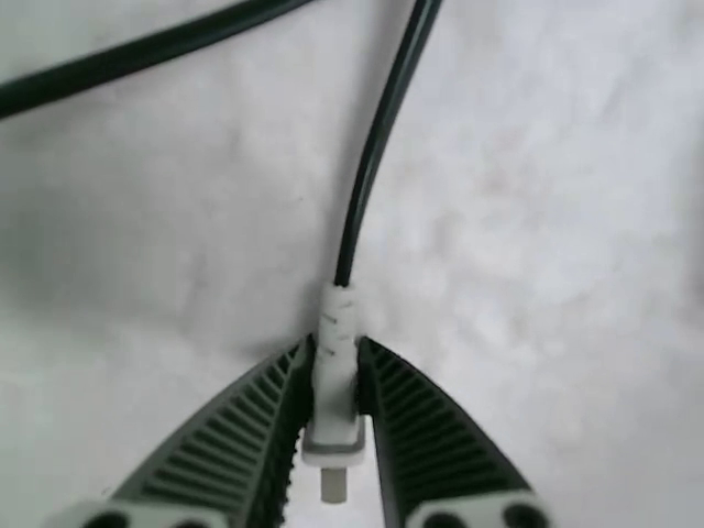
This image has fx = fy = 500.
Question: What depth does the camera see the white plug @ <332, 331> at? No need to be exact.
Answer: Approximately 0.12m.

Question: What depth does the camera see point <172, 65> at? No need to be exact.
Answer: Approximately 0.10m.

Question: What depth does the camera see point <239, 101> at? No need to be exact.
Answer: Approximately 0.10m.

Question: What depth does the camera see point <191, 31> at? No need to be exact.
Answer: Approximately 0.09m.

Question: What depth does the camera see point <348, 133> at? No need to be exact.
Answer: Approximately 0.10m.

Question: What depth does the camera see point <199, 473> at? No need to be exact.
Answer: Approximately 0.08m.

